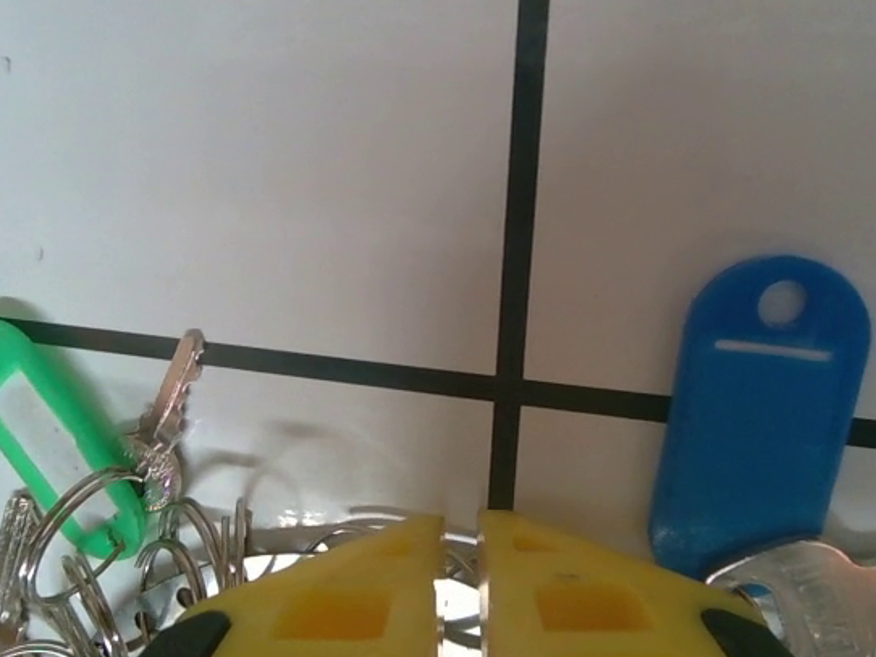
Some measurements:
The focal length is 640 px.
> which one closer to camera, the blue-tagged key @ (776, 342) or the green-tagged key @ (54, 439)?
The blue-tagged key.
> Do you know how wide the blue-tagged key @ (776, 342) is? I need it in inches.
0.9 inches.
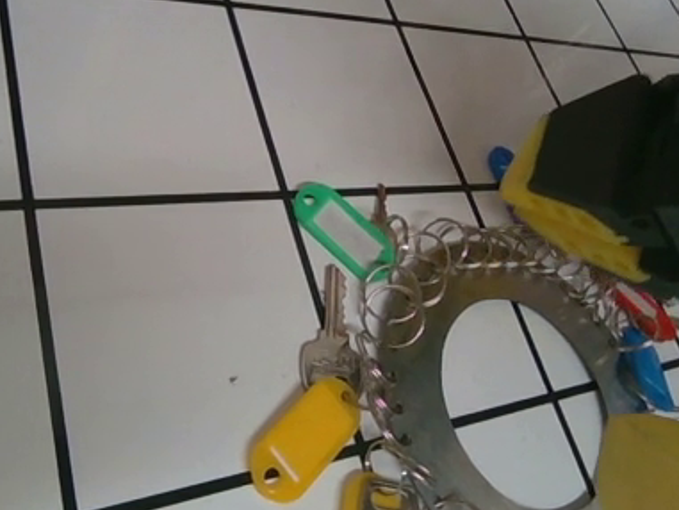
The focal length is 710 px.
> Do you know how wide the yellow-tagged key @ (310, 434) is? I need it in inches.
0.9 inches.
